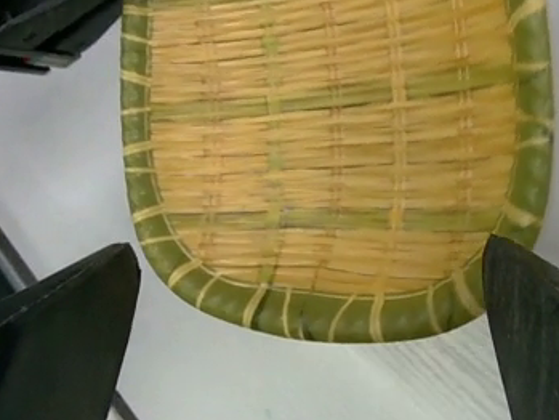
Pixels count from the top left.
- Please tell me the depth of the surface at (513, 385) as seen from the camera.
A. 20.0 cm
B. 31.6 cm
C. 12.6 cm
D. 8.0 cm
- C
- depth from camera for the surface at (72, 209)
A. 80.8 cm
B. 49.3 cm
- B
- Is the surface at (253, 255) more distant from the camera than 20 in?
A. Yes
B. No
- B
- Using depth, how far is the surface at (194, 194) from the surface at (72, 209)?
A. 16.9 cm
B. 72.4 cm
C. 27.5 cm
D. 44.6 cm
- C
